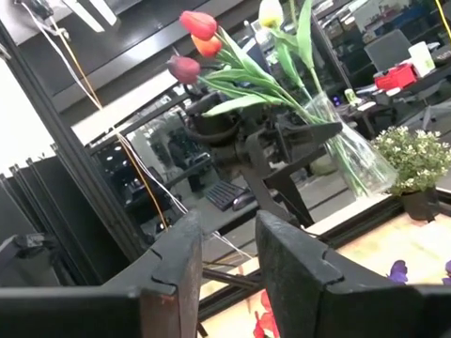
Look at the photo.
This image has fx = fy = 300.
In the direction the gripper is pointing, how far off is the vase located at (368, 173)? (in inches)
10 in
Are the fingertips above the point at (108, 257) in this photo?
yes
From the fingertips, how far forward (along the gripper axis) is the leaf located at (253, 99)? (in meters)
0.34 m
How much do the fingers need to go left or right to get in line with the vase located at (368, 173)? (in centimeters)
19 cm right
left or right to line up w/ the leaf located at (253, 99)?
right
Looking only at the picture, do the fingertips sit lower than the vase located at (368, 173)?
yes
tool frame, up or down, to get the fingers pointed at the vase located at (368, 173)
down
